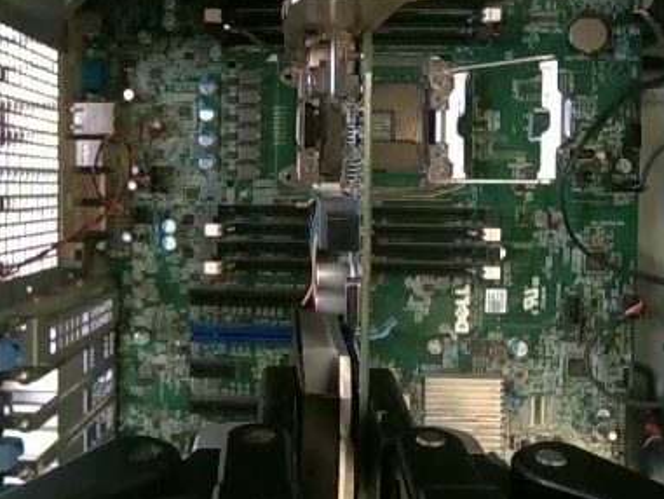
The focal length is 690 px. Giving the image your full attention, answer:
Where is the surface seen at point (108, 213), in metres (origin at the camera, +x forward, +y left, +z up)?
(0.372, 0.124, 0.020)

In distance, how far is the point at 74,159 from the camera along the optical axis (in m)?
0.354

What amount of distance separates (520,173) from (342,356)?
0.863 ft

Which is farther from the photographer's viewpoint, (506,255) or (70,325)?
(506,255)

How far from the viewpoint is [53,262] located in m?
0.337

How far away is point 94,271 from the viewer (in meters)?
0.373

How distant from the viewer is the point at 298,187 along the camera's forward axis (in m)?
0.379

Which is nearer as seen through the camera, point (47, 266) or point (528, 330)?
point (47, 266)

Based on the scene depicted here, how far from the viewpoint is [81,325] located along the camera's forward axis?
326mm

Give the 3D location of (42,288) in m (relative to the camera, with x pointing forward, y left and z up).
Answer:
(0.321, 0.139, -0.019)

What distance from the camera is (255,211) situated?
1.239 ft

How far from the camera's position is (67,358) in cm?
31.1

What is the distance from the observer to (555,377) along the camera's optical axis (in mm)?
388

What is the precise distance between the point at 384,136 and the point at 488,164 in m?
0.058

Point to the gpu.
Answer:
[363, 288]

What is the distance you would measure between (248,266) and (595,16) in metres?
0.229

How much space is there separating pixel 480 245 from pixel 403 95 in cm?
9.1

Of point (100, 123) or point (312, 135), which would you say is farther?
point (312, 135)
